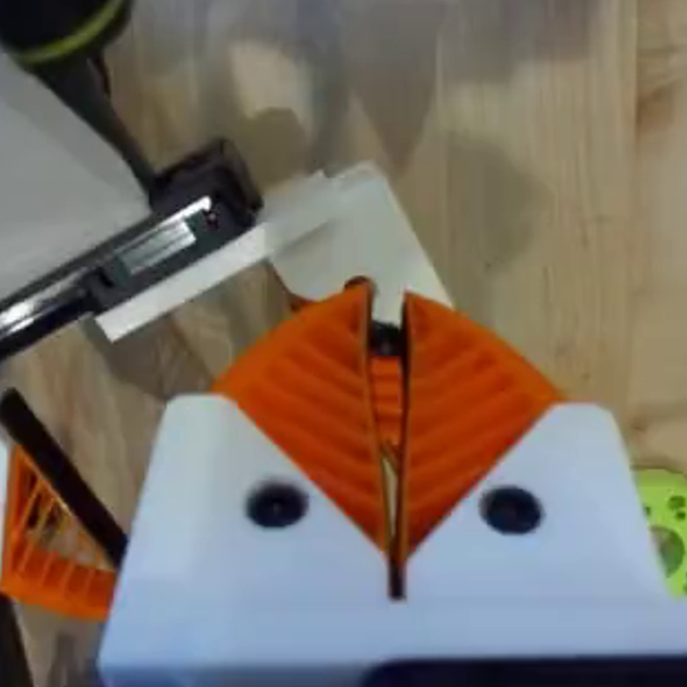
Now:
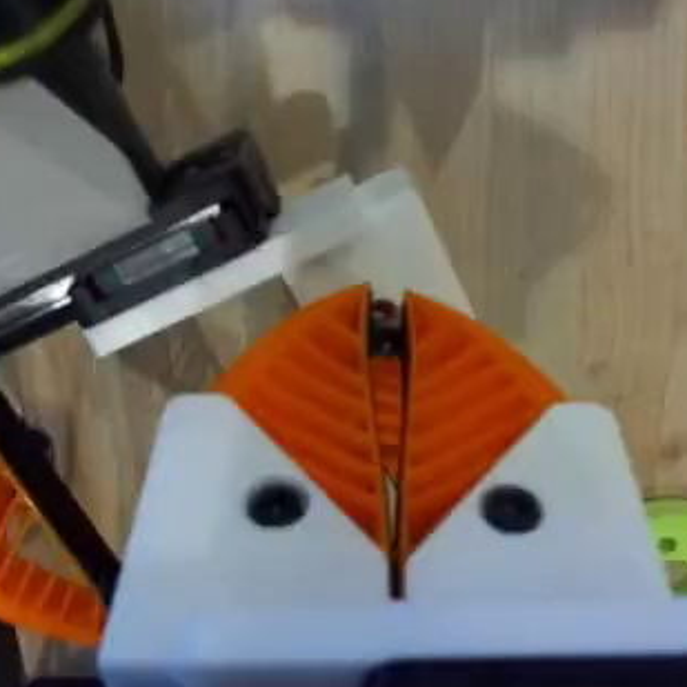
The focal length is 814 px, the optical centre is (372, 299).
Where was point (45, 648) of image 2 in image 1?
[55, 665]
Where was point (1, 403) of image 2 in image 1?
[18, 400]
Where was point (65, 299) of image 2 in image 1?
[78, 290]
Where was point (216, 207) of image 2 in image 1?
[207, 200]
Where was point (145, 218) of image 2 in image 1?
[146, 212]
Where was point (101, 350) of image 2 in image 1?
[112, 335]
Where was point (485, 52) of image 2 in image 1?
[437, 62]
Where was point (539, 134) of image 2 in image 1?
[492, 134]
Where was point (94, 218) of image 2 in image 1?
[103, 213]
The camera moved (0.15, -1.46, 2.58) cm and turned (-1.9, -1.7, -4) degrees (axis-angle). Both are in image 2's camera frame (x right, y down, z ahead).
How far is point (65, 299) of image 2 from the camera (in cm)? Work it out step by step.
In image 1: (78, 290)
Lens distortion: small
Without the rotation = (78, 290) rotated by (1.9, 1.7, 4) degrees = (107, 244)
Parallax in y = 244 − 299 = -55 px
Pixels from centre = 244 − 299 = -55 px
Depth = (focal length × move down − pixels from centre × move ahead) / parallax = (814 × (-1.46) − (-55) × 2.58) / (-55) = (-1188.44 − (-141.9)) / (-55) = -1046.54 / (-55) = 19.0 cm
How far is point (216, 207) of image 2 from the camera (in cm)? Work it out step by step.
In image 1: (207, 200)
Lens distortion: small
Without the rotation = (207, 200) rotated by (1.9, 1.7, 4) degrees = (239, 163)
Parallax in y = 163 − 207 = -44 px
Pixels from centre = 163 − 299 = -136 px
Depth = (focal length × move down − pixels from centre × move ahead) / parallax = (814 × (-1.46) − (-136) × 2.58) / (-44) = (-1188.44 − (-350.88)) / (-44) = -837.56 / (-44) = 19.0 cm
